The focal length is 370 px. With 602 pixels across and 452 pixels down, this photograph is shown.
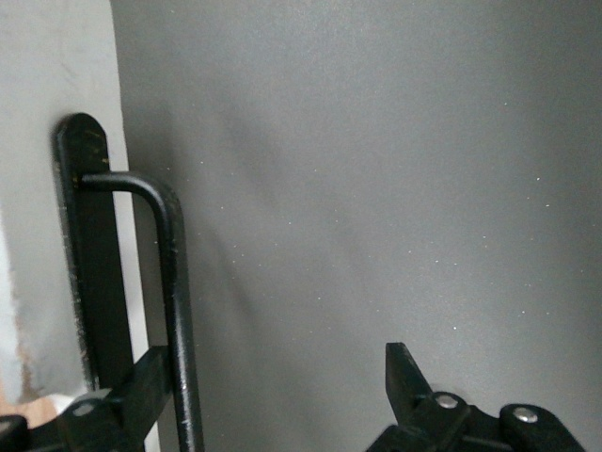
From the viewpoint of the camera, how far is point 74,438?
0.091 metres

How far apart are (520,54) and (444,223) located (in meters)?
0.133

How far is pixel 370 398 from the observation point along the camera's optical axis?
0.317 m

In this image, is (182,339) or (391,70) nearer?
(182,339)

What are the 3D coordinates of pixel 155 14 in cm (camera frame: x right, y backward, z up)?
(-10.6, -25.8, 15.4)

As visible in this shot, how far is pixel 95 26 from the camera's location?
0.159 meters

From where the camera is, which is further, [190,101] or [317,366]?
[317,366]

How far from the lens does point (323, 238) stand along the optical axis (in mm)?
289

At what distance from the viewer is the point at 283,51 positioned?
262 millimetres

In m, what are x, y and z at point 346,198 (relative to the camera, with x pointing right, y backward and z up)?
(0.033, -0.283, 0.025)

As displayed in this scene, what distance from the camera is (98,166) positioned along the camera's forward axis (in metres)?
0.153

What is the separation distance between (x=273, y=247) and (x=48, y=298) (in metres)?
0.174

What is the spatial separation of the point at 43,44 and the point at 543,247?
1.102 feet

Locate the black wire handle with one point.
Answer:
(176, 312)

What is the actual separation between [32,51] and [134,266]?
3.92 inches

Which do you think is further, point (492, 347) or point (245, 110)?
point (492, 347)

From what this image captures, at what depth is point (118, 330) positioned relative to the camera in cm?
16.2

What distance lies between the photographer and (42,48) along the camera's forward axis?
0.437 feet
